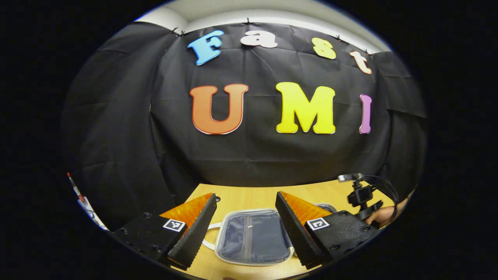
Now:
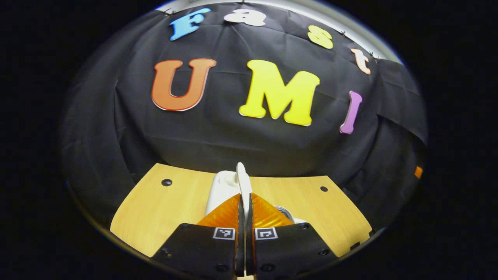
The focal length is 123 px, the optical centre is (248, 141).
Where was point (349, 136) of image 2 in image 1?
[368, 135]
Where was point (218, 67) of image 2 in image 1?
[251, 92]
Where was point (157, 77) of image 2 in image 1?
[195, 103]
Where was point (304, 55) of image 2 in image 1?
[317, 71]
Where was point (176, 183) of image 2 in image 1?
[223, 199]
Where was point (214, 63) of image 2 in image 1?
[246, 88]
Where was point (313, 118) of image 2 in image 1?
[336, 125]
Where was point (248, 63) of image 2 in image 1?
[276, 87]
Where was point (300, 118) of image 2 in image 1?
[326, 128]
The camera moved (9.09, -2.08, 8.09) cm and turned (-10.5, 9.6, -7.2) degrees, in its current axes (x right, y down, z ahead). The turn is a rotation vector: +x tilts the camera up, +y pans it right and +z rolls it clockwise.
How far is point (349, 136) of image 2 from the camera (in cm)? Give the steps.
Same point in image 1: (368, 135)
Lens distortion: too large to triangulate
Depth ≈ 56.8 cm
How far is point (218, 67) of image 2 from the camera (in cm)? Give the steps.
Same point in image 1: (251, 92)
Lens distortion: too large to triangulate
Depth ≈ 41.8 cm
